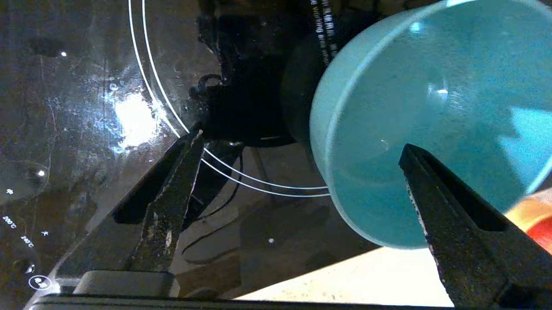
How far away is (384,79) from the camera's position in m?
0.160

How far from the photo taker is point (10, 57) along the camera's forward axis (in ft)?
0.411

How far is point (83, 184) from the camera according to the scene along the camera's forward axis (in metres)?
0.153

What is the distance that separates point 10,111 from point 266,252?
0.544 feet

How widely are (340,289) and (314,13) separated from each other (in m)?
0.217

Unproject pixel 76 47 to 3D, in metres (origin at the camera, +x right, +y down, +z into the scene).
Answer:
(-0.093, -0.052, 0.128)

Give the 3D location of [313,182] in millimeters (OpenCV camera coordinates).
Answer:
(24, 16, 185)

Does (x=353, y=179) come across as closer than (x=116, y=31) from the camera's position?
No

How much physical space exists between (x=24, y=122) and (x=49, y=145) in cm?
1.4

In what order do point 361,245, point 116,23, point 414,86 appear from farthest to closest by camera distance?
point 361,245 > point 414,86 > point 116,23

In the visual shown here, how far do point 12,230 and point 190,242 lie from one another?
0.096 metres

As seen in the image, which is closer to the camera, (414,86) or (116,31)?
(116,31)

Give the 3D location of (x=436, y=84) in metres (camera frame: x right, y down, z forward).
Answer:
(0.094, -0.044, 0.165)

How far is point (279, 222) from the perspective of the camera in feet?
0.635

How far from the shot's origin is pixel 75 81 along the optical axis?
13.4cm

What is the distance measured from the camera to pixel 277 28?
0.143 m

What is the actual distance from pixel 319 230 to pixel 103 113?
0.154 m

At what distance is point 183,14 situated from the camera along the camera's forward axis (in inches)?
5.21

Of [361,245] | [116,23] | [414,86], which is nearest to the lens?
[116,23]

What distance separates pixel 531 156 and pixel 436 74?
64 millimetres

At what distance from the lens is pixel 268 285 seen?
0.216m

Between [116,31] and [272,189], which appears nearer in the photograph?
[116,31]

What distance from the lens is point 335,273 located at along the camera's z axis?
23.8cm
